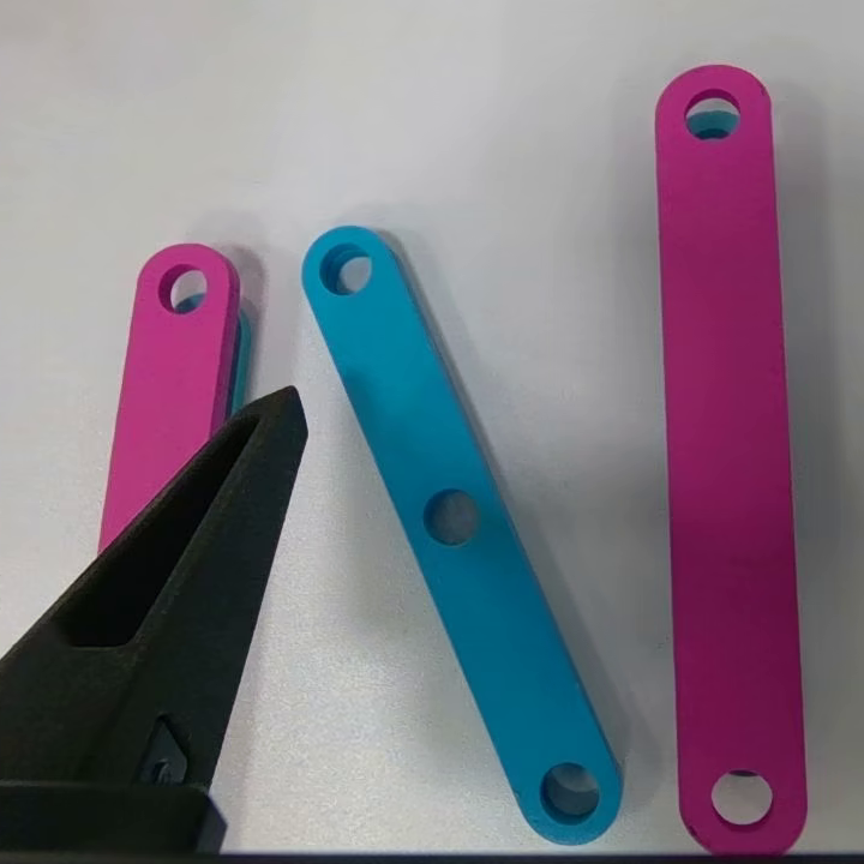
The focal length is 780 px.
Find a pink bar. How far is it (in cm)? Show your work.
Location: (717, 208)
Endpoints: (668, 463), (789, 457)
Span in the image = sqrt((789 - 668)**2 + (463 - 457)**2) = 121 px
Physical span ~ 1.9 cm
Depth = focal length * physical span / span in the image = 780 * 1.9 / 121 = 12.2 cm
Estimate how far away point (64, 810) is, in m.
0.06
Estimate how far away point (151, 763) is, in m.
0.08
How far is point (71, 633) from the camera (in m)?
0.08
